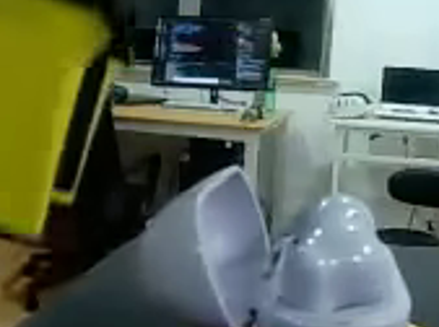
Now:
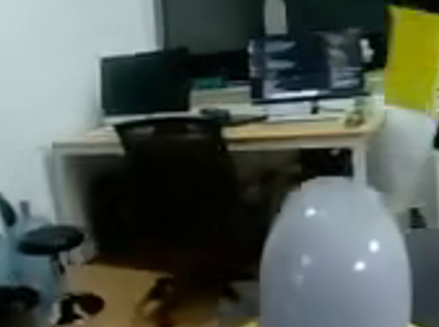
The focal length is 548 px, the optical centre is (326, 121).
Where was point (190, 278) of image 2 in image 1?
[68, 258]
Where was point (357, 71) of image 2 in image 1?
[262, 64]
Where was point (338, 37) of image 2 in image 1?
[250, 27]
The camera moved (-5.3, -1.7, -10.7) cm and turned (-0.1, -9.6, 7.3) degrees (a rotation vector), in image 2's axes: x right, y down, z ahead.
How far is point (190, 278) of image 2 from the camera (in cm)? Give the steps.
Match in image 1: (68, 258)
Lens distortion: too large to triangulate
Depth ≈ 237.6 cm
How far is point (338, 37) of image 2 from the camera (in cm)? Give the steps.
Match in image 1: (250, 27)
Lens distortion: small
Corrected for the turn = (250, 27) rotated by (0.1, 9.6, -7.3) degrees = (331, 32)
Parallax in x = 331 - 338 = -7 px, too small to triangulate
Depth ≈ 263.7 cm
